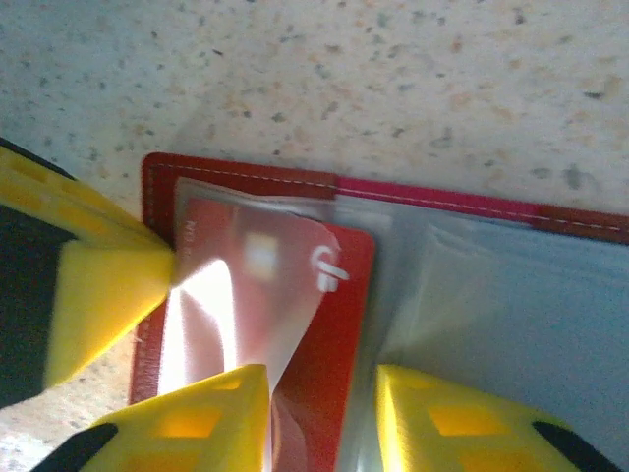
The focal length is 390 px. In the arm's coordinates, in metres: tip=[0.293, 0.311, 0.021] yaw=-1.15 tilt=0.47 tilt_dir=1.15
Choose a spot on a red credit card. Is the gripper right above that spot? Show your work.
Red credit card: pixel (329, 345)
Spot straight below the gripper: (328, 372)
Offset right in the image ~ 0.001 m
Offset up in the image ~ 0.007 m
Image right, in the arm's axes = (cos(yaw), sin(yaw)) = (cos(-1.15), sin(-1.15)) = (0.408, -0.913)
Image up, in the arm's axes = (-sin(yaw), cos(yaw)) = (0.913, 0.408)
Move = offset right * image right + offset up * image up = 0.001 * (0.408, -0.913) + 0.007 * (0.913, 0.408) = (0.007, 0.002) m
New position = tip + move = (0.293, 0.311) + (0.007, 0.002) = (0.300, 0.313) m
Length of the move = sqrt(0.007**2 + 0.002**2) = 0.007 m
Lined up (within 0.02 m)? 0.007 < 0.02, so yes
